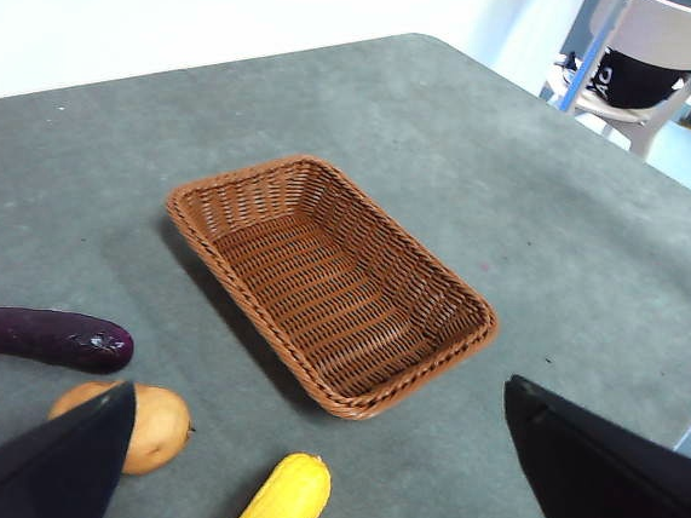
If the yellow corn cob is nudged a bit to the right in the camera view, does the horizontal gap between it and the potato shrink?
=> No.
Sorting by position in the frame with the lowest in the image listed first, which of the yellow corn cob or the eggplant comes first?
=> The yellow corn cob.
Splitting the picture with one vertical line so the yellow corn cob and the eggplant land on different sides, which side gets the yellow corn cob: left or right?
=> Right.
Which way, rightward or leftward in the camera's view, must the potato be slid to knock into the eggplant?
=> Leftward.
